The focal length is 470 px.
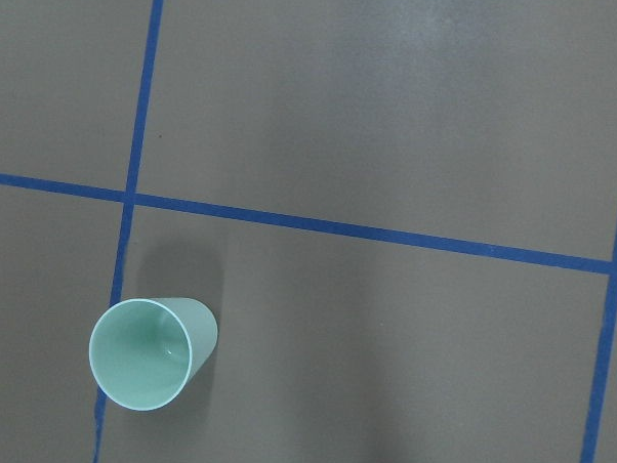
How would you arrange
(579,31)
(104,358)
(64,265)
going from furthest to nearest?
1. (64,265)
2. (579,31)
3. (104,358)

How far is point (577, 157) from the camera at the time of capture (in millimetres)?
369

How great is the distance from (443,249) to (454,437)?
153 mm

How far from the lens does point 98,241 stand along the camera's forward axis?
425 millimetres

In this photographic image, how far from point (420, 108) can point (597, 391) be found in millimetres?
263

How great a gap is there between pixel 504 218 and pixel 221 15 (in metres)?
0.293

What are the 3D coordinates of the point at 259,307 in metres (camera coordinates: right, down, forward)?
(-0.042, 0.065, 0.404)

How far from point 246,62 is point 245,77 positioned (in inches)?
0.48

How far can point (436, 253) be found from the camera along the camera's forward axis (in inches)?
15.11

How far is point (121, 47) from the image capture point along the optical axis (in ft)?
1.388

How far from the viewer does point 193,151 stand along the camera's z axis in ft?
1.355

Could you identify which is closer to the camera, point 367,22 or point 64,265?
point 367,22

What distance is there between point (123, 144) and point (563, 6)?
0.381 m

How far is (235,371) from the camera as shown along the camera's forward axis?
407mm

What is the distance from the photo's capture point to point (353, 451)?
392 mm

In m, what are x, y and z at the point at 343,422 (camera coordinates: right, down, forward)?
(0.030, 0.160, 0.394)

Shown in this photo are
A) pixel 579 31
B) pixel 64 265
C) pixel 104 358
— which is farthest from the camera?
pixel 64 265

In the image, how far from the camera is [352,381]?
393 mm

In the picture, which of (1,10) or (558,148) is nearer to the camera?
(558,148)

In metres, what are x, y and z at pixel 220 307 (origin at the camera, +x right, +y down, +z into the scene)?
(-0.076, 0.066, 0.409)

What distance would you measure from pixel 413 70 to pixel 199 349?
27.8cm

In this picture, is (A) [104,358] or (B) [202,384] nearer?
(A) [104,358]

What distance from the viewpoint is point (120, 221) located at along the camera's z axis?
422 mm
